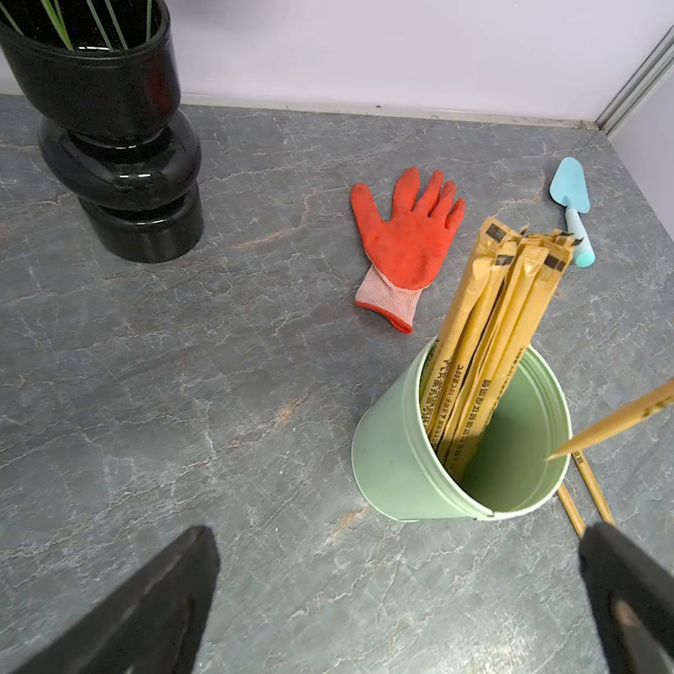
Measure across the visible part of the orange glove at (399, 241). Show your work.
Actual span: about 10.8 cm
Edge pixels: (357, 222), (443, 261)
Span in pixels = sqrt((443 - 357)^2 + (261 - 222)^2) = 94 px
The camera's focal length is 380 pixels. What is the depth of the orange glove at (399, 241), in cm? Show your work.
Depth = focal length * actual span / span in pixels = 380 * 10.8 / 94 = 43.7 cm
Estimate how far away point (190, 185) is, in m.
0.30
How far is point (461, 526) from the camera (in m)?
0.34
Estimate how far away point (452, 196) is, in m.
0.50
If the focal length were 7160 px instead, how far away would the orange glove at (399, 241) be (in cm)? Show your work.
Depth = focal length * actual span / span in pixels = 7160 * 10.8 / 94 = 822.6 cm
